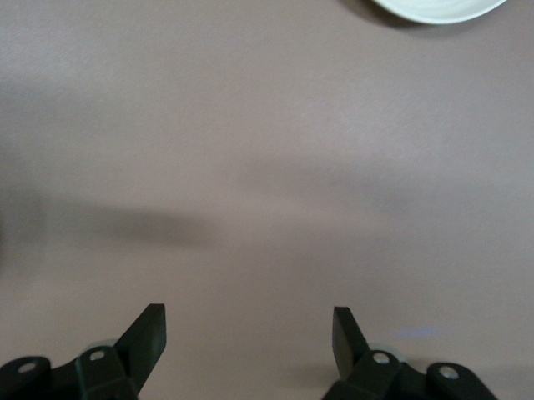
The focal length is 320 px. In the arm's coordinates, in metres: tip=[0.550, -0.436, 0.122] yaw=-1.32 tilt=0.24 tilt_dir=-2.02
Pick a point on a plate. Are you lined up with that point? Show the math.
Plate: pixel (420, 12)
Going straight down, the gripper lands at: (231, 240)
Gap right in the image ~ 0.154 m
Gap up in the image ~ 0.181 m
Image right, in the arm's axes = (cos(yaw), sin(yaw)) = (cos(-1.32), sin(-1.32)) = (0.248, -0.969)
Image up, in the arm's axes = (-sin(yaw), cos(yaw)) = (0.969, 0.248)
Move = gap right * image right + gap up * image up = 0.154 * (0.248, -0.969) + 0.181 * (0.969, 0.248) = (0.214, -0.104) m
Target = tip + move = (0.550, -0.436) + (0.214, -0.104) = (0.764, -0.540) m
Distance to move = sqrt(0.214**2 + (-0.104)**2) = 0.238 m
Lined up (within 0.02 m)? 0.238 >= 0.02, so no
